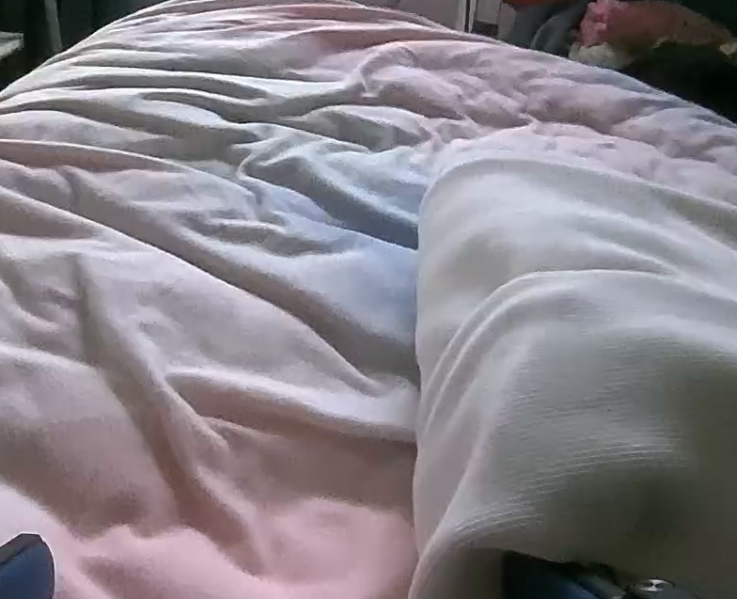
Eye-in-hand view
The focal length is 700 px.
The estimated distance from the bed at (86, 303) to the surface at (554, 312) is 17.2 centimeters.
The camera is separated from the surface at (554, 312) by 15.7 centimeters.
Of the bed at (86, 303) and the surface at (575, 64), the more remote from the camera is the surface at (575, 64).
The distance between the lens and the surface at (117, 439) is 20.6 centimeters.
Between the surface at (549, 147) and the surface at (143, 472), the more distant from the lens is the surface at (549, 147).
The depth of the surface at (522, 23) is 147.9 centimeters.
